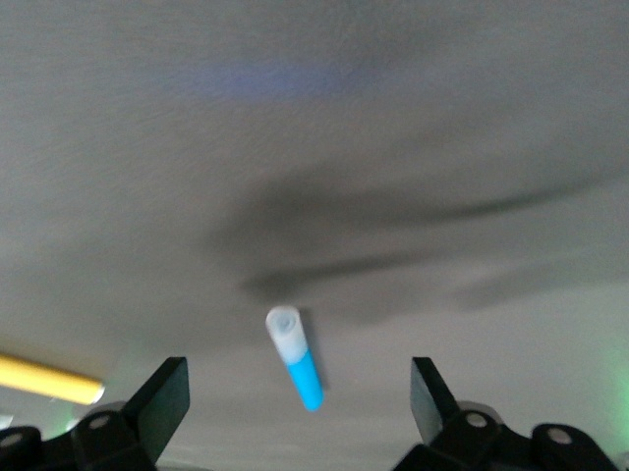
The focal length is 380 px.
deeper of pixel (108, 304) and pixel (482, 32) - pixel (108, 304)
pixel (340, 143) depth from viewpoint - 0.10 meters
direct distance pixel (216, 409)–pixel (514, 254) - 0.30 meters
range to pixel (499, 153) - 0.10 meters
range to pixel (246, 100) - 0.09 meters
